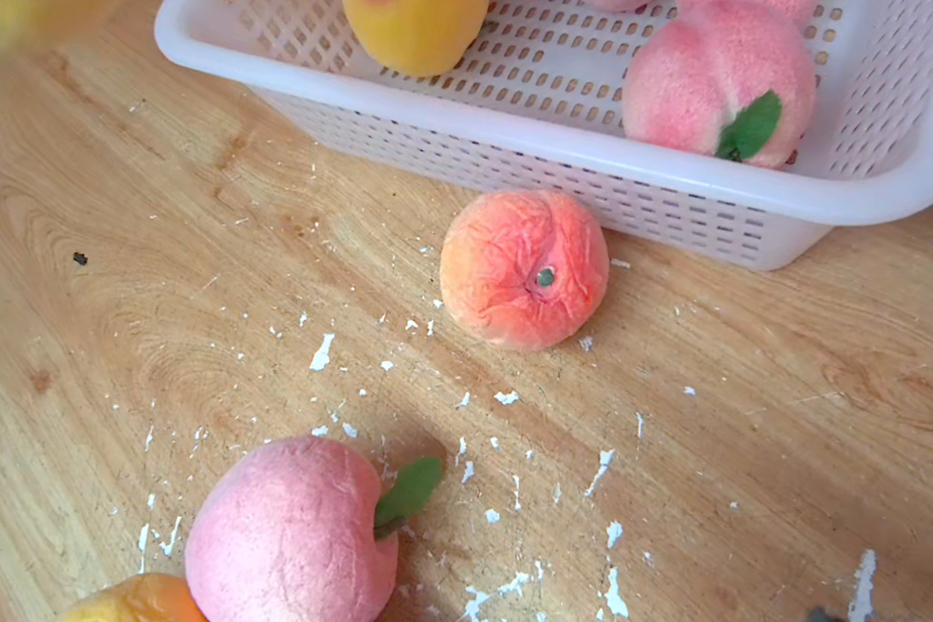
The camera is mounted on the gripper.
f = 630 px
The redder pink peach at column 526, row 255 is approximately 7.0cm in width.
